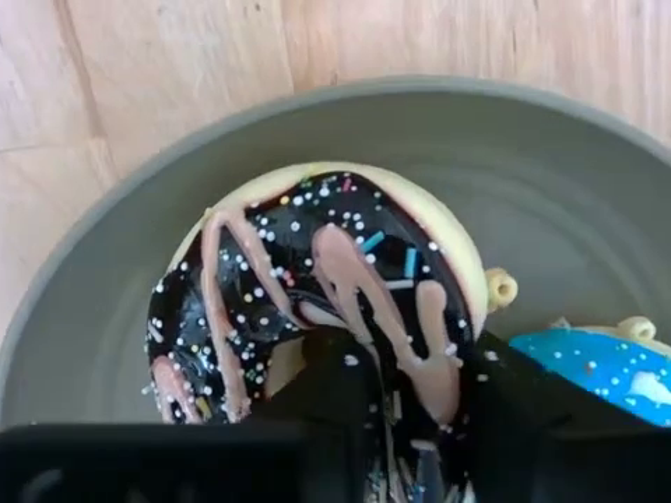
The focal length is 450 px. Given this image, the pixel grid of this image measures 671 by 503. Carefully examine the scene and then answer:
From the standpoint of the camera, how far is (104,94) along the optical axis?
0.11 meters

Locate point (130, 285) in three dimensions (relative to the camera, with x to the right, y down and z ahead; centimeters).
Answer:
(-5.2, 0.9, 11.8)

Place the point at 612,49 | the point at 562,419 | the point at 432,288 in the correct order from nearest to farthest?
the point at 562,419 → the point at 432,288 → the point at 612,49

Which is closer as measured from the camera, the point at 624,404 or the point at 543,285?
the point at 624,404

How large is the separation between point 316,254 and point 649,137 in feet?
0.29

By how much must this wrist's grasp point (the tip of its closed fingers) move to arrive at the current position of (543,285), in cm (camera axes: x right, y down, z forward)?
(3.7, -1.0, 0.8)

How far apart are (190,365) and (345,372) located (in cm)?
4.2

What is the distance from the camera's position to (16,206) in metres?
0.12

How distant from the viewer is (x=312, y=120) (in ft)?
0.35

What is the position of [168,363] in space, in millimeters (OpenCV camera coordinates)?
(-37, 25, 102)

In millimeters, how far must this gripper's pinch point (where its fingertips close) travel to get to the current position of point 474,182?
39

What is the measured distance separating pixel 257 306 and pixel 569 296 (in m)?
0.08

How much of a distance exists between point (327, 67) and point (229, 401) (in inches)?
3.09

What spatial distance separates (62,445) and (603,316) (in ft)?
0.42

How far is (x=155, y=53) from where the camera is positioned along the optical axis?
4.21 inches

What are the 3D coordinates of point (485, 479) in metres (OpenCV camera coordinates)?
(0.026, 0.039, 0.076)

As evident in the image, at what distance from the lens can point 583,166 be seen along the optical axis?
108mm

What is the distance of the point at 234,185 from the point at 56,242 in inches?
1.95

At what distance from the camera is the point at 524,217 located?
0.11 meters

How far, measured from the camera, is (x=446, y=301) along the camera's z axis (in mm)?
80

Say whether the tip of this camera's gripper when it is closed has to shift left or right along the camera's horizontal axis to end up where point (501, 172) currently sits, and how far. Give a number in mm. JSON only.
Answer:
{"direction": "right", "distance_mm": 22}

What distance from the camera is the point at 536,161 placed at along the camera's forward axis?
0.11m

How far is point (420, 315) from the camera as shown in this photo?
0.08m

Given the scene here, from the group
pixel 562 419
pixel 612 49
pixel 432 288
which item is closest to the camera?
pixel 562 419

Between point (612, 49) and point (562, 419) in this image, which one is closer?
point (562, 419)

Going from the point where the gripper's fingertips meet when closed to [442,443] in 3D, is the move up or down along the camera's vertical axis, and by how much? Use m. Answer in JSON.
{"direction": "down", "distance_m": 0.017}

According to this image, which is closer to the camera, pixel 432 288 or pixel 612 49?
pixel 432 288
